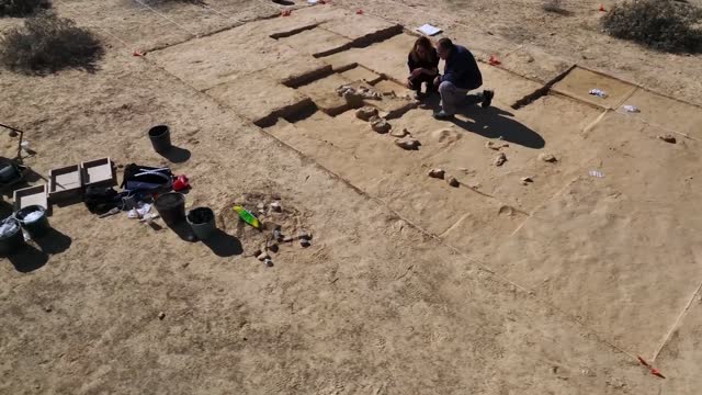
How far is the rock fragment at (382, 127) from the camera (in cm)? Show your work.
Edges: (370, 125), (391, 125)
Real size: about 29.4 cm
Size in pixels = 391 - 370 = 21 px
Focal length: about 520 px
Distance = focal length * real size / size in pixels = 520 * 29.4 / 21 = 728.0 cm
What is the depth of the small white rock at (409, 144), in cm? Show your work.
Edges: (395, 143), (420, 143)
Real size: about 33.9 cm
Size in pixels = 420 - 395 = 25 px
Distance = focal length * real size / size in pixels = 520 * 33.9 / 25 = 705.1 cm
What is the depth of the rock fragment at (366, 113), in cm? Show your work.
Edges: (356, 117), (376, 108)
Real size: about 31.6 cm
Size in pixels = sqrt((376 - 356)^2 + (117 - 108)^2) = 22 px
Distance = focal length * real size / size in pixels = 520 * 31.6 / 22 = 746.9 cm
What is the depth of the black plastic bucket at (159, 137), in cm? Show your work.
Edges: (160, 124), (160, 153)
Real size: about 36.5 cm
Size in pixels = 153 - 124 = 29 px
Distance = focal length * real size / size in pixels = 520 * 36.5 / 29 = 654.5 cm
